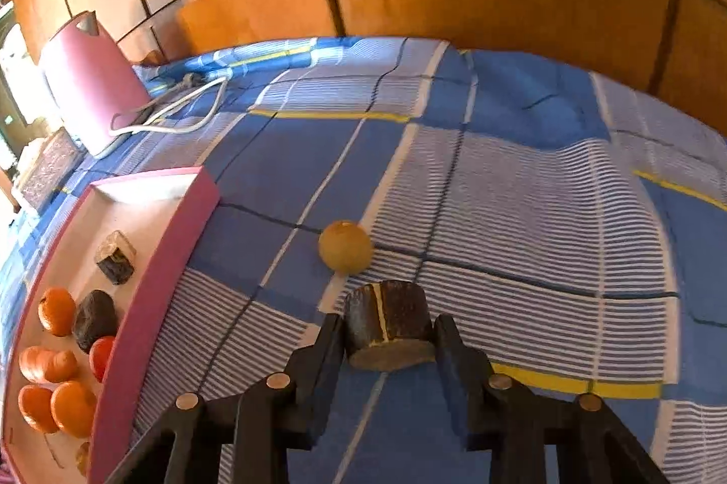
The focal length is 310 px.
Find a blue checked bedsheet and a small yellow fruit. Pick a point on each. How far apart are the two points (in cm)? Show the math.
Blue checked bedsheet: at (595, 239), depth: about 14.1 cm
Small yellow fruit: at (345, 246), depth: about 14.5 cm
Difference in the image plane: about 13.2 cm
Depth difference = 14.5 - 14.1 = 0.4 cm
Distance = sqrt(difference in the image plane^2 + depth difference^2) = sqrt(13.2^2 + 0.4^2) = 13.2 cm
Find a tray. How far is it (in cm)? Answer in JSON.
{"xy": [161, 209], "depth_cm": 19.9}
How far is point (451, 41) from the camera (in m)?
0.292
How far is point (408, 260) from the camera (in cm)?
15.6
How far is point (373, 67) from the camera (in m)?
0.265
